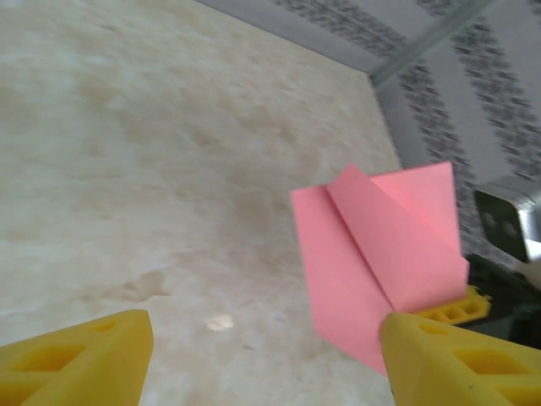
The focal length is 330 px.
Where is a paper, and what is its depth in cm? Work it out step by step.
Position in the image: (378, 237)
Edges: (307, 280), (460, 255)
Span in pixels = √((460 - 307)² + (280 - 255)²) = 155 px
Real span ≈ 8.6 cm
Depth = focal length × real span / span in pixels = 330 × 8.6 / 155 = 18.3 cm
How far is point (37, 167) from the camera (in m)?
0.298
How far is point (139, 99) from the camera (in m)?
0.387
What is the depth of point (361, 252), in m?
0.191
